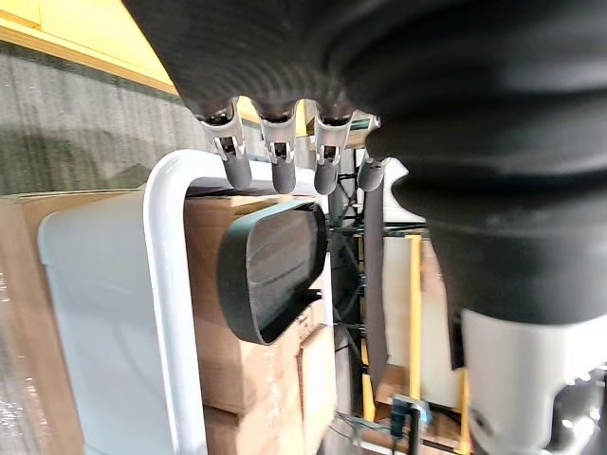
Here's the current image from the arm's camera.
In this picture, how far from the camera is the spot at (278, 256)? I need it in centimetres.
34.0 cm

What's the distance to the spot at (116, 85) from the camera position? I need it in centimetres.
64.9 cm

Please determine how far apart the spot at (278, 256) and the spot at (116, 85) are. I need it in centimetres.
62.3 cm

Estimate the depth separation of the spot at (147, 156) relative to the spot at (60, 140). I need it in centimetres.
16.6 cm

